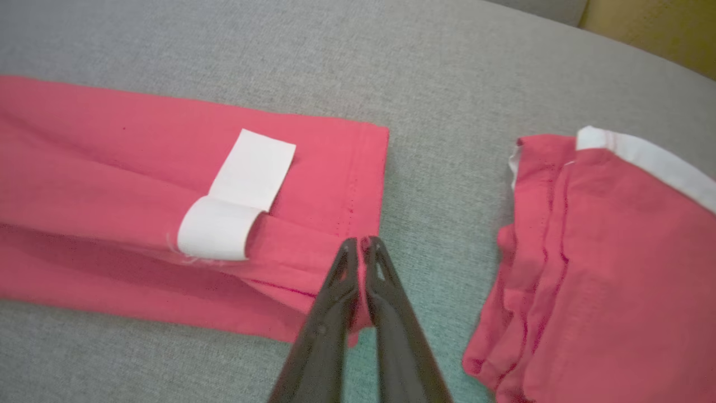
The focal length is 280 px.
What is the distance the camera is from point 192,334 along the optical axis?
0.134 meters

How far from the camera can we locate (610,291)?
0.372ft

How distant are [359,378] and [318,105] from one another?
0.155 m

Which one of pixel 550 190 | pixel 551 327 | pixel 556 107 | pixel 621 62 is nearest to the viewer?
pixel 551 327

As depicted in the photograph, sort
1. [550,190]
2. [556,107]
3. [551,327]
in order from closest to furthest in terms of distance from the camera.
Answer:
1. [551,327]
2. [550,190]
3. [556,107]

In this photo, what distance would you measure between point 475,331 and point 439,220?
2.35 inches

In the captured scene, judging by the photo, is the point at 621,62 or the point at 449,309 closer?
the point at 449,309

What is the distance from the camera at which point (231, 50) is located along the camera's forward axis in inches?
7.18

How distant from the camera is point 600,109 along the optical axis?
190 mm

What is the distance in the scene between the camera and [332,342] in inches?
2.50

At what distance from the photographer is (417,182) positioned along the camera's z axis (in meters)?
0.159

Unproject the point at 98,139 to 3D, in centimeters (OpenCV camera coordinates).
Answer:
(-13.5, -4.4, 13.8)

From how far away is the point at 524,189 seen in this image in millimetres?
146

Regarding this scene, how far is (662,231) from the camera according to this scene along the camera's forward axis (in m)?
0.123

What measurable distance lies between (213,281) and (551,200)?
168mm

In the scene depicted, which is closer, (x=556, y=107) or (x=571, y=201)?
(x=571, y=201)

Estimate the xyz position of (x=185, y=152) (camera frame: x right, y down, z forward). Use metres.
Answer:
(-0.087, -0.036, 0.137)

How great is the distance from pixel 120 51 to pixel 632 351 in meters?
0.332

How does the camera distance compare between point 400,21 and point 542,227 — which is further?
point 400,21

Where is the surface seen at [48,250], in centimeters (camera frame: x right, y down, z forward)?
(-15.1, 1.3, 12.7)

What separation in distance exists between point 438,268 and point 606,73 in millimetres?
217

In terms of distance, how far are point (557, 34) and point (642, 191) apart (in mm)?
170

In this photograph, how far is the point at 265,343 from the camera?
134mm
